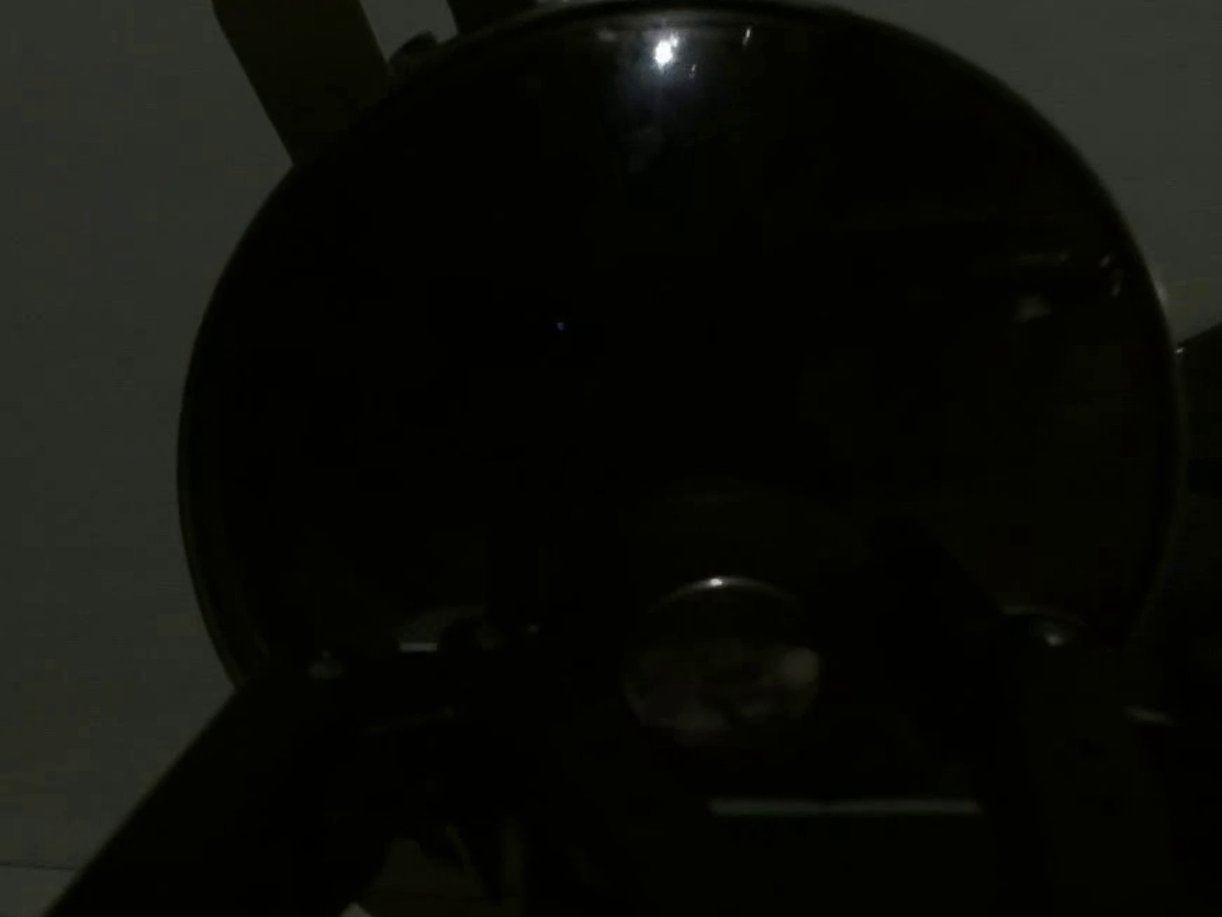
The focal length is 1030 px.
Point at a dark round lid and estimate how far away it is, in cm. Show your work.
Location: (699, 247)
Endpoints: (198, 344), (1158, 301)
Apparent size = sqrt((1158 - 198)^2 + (344 - 301)^2) = 961 px
Physical size: about 17.4 cm
Depth = focal length * physical size / apparent size = 1030 * 17.4 / 961 = 18.6 cm
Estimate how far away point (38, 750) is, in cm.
37.5
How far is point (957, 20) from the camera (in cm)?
27.8
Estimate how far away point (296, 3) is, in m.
0.278
